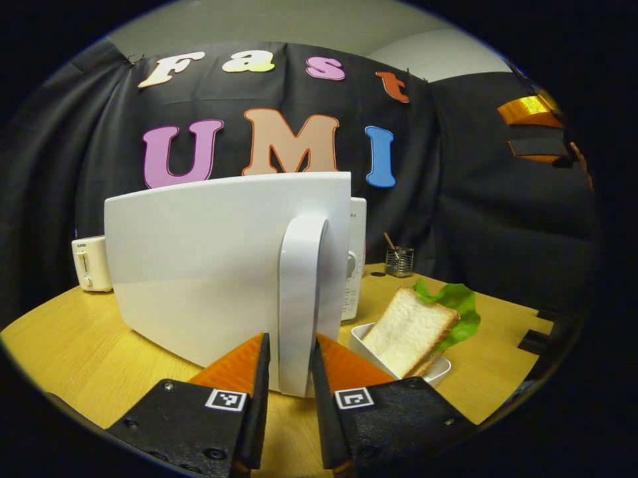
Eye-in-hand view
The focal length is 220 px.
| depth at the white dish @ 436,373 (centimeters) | 18 |
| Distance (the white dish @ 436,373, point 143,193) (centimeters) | 39 |
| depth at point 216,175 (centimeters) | 58 |
